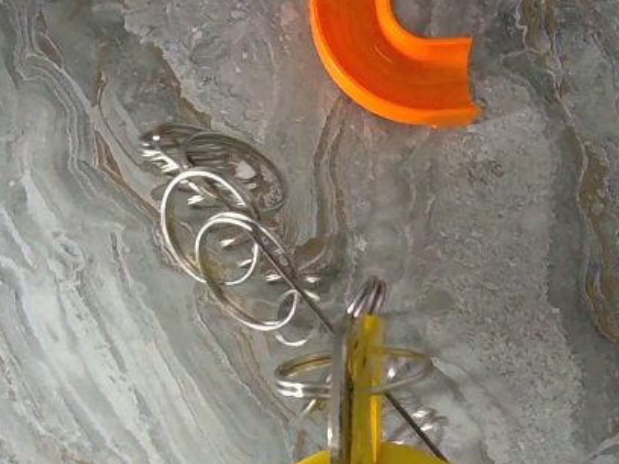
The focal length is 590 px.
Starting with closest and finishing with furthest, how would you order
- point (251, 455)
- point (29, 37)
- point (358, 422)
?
point (358, 422) < point (251, 455) < point (29, 37)

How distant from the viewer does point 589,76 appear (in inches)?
9.99

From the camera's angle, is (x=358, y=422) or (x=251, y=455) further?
(x=251, y=455)

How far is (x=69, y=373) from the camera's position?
0.24 metres

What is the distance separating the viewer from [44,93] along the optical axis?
0.25 m

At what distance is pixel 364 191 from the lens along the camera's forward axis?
0.812 ft

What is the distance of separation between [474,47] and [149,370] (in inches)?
7.55

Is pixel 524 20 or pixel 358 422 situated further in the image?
pixel 524 20

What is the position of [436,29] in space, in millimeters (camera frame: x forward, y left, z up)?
(256, -55, 87)

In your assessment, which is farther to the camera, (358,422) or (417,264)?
(417,264)

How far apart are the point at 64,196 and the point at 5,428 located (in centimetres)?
9.4

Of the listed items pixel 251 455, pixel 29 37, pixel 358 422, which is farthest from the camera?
pixel 29 37

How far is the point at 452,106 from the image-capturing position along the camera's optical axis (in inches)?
9.38

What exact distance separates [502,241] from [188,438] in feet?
0.50

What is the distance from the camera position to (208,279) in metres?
0.24

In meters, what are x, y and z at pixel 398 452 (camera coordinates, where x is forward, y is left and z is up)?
(0.087, -0.013, -0.033)

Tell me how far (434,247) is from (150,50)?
0.14m

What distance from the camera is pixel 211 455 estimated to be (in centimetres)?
23.5

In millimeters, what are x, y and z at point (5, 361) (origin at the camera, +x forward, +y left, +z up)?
(240, 119, -51)

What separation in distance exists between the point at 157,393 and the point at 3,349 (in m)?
0.06

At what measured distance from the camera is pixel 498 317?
0.791 feet

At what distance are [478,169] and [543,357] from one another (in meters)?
0.08

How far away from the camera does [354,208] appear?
0.25m
